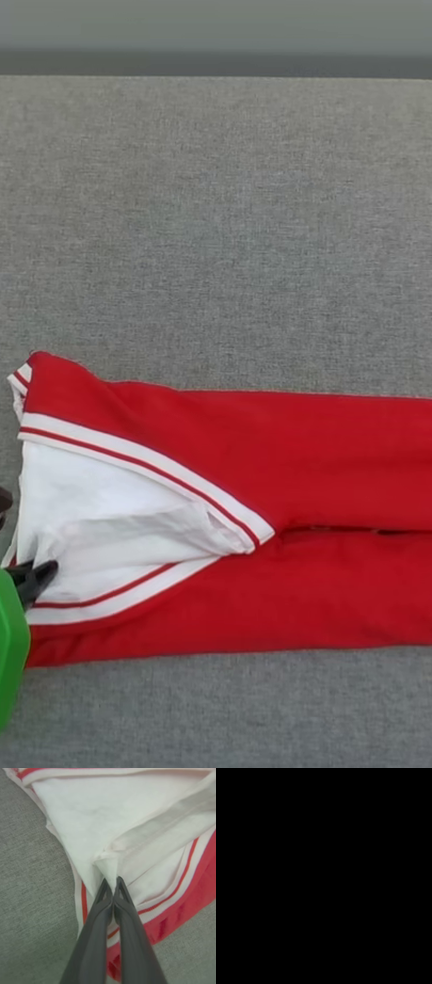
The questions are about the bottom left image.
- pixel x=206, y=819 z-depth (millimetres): 112
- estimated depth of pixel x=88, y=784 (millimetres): 105
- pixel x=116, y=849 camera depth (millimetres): 104
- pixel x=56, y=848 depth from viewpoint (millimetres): 104
